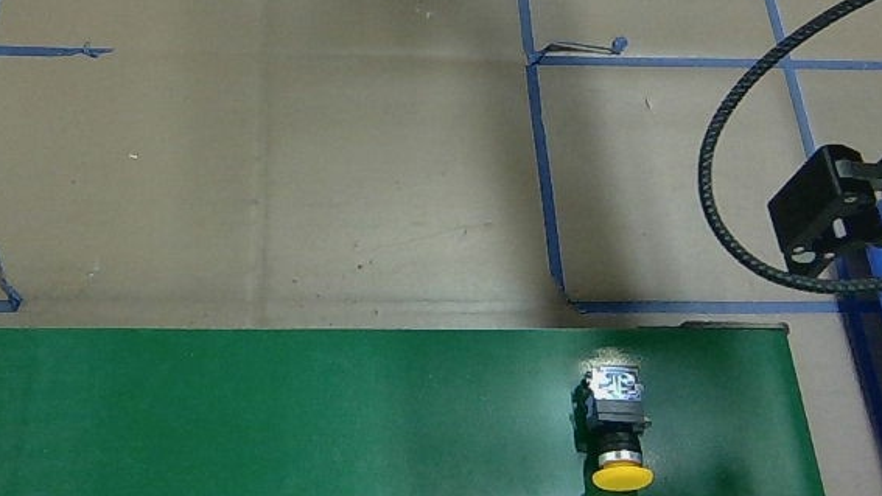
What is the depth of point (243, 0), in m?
0.998
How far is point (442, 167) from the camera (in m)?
0.928
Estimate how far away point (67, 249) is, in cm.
87.1
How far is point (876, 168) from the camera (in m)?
0.488
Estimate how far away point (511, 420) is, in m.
0.751
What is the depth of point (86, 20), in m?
0.986
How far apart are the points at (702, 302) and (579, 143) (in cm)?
16.8
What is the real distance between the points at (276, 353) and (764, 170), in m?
0.465
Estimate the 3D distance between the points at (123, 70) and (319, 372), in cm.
34.8
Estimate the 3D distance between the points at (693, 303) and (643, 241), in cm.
6.4
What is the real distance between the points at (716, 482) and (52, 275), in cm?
51.6
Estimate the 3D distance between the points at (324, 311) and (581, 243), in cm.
22.2
